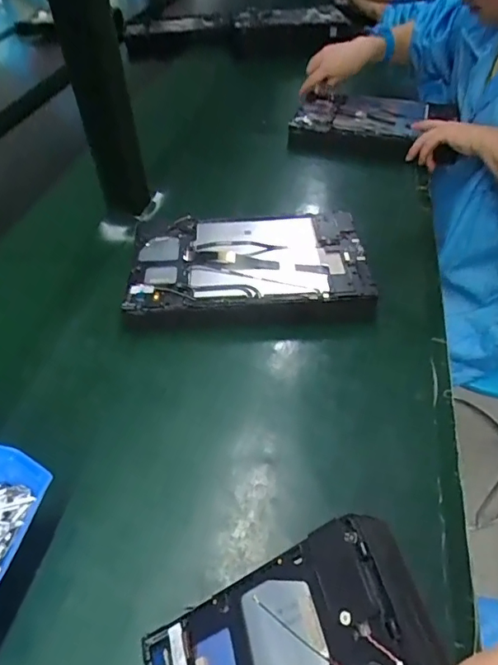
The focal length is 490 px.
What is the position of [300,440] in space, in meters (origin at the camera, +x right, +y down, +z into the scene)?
(0.040, 0.085, 0.380)

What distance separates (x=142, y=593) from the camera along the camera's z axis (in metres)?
0.305

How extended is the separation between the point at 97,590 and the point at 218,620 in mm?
106

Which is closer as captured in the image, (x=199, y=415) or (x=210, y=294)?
(x=199, y=415)

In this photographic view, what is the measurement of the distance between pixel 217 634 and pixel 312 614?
61 millimetres

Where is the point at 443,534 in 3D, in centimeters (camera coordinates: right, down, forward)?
(13.0, 13.5, 32.7)

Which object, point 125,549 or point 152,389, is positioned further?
point 152,389

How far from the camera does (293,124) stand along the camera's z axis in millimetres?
715

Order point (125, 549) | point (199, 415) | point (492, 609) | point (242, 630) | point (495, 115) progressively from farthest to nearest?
point (495, 115)
point (492, 609)
point (199, 415)
point (125, 549)
point (242, 630)

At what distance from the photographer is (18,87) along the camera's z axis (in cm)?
134.9

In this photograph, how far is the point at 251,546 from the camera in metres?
0.326

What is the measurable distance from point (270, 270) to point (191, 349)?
0.115m

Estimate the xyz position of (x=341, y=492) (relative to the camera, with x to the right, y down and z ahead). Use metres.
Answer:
(0.067, 0.115, 0.352)

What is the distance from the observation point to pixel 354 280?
18.68 inches

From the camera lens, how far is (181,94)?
122.1 cm

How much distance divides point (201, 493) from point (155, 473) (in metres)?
0.040

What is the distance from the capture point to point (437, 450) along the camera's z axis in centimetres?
37.4

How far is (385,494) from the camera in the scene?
1.146 feet

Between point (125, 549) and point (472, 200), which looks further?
point (472, 200)

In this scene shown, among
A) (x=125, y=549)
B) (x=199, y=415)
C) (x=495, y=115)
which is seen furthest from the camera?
(x=495, y=115)

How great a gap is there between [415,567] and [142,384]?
0.256 metres

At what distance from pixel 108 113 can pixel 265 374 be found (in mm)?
330

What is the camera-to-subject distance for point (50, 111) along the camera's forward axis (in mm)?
769
